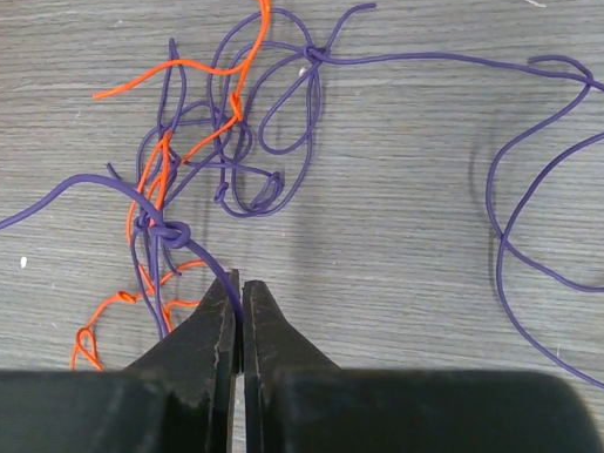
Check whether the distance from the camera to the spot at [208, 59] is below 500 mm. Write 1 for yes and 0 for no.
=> 1
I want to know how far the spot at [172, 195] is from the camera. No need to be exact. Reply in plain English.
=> The distance between the lens and the spot at [172, 195] is 238 mm.
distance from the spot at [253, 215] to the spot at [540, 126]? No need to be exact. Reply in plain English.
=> In the real scene, the spot at [253, 215] and the spot at [540, 126] are separated by 122 mm, point to point.
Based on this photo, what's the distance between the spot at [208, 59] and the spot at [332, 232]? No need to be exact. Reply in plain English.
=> In the real scene, the spot at [208, 59] and the spot at [332, 232] are separated by 99 mm, point to point.
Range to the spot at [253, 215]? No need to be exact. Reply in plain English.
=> The distance between the lens and the spot at [253, 215] is 226 mm.
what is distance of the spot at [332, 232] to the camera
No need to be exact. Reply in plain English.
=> The depth of the spot at [332, 232] is 230 mm.
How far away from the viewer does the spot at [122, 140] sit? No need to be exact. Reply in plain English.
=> The depth of the spot at [122, 140] is 242 mm.
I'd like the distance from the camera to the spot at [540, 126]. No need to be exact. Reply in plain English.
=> The distance between the lens and the spot at [540, 126] is 213 mm.
